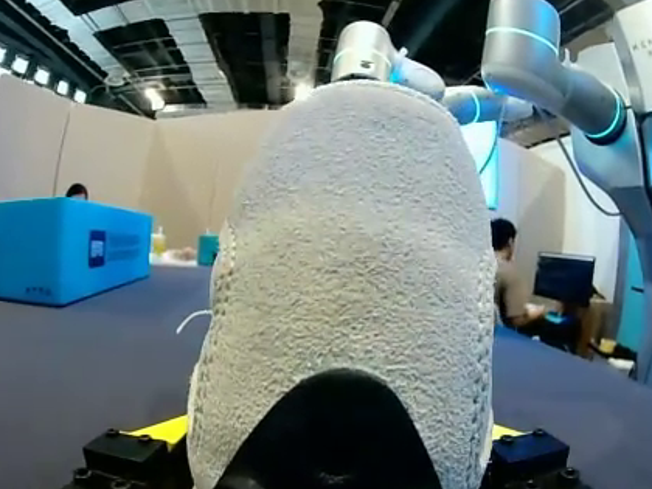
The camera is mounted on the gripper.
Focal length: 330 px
Depth of point x=135, y=446 from the viewer, in millimeters? About 61 millimetres.
Tell me how far into the scene point x=343, y=17 sits, measured from the camera. Report lengths in millimeters. About 3645 millimetres.
Looking at this photo, is point x=292, y=218 or point x=93, y=222 farther from where the picture was taken? Point x=93, y=222.
Let me know the depth of point x=388, y=418. Report lengths in millimeters. About 53 millimetres.
What's the depth of point x=464, y=323 in this frame, in millimeters? About 65 millimetres.
What's the camera depth reading for point x=263, y=233, in millimeters? About 74 millimetres.
So how far is point x=388, y=418 from point x=93, y=222, in millimeters? About 504 millimetres.
